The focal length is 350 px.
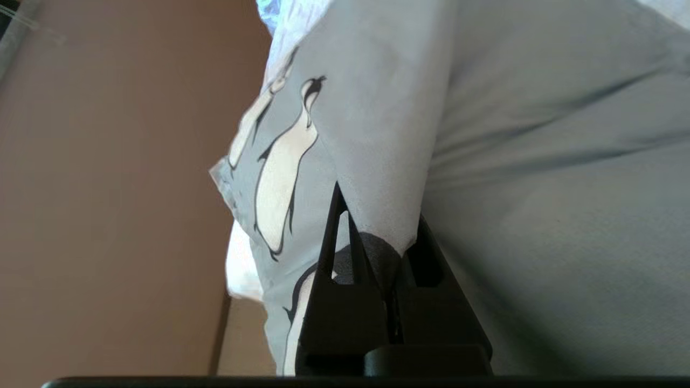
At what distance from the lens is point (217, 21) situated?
1.887 m

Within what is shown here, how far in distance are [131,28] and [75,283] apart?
3.570 ft

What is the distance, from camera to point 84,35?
1.384 meters

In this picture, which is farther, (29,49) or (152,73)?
(152,73)

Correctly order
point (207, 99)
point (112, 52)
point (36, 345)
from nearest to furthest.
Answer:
1. point (36, 345)
2. point (112, 52)
3. point (207, 99)

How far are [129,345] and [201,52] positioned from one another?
1389 millimetres

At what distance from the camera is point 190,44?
1.738 metres

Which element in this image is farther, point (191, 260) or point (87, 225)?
point (191, 260)

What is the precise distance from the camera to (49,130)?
1.255 metres

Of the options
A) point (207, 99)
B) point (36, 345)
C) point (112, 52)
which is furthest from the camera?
point (207, 99)

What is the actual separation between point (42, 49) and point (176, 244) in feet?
2.856

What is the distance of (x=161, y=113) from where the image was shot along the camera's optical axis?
157.3cm

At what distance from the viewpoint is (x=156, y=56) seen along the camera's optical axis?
1595 mm

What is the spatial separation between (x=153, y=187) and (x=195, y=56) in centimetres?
71.6

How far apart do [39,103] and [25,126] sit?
99mm

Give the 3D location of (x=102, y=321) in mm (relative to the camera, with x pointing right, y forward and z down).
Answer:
(-907, 1292, 465)

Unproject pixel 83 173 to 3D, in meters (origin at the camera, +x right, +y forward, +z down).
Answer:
(-0.994, 1.314, -0.086)

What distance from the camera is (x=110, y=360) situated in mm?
1296

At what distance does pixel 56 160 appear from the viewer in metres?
1.258

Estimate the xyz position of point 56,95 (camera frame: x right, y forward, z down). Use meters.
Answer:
(-1.071, 1.286, -0.375)

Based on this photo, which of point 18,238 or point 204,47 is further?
point 204,47

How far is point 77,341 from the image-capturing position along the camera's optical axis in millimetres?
1232
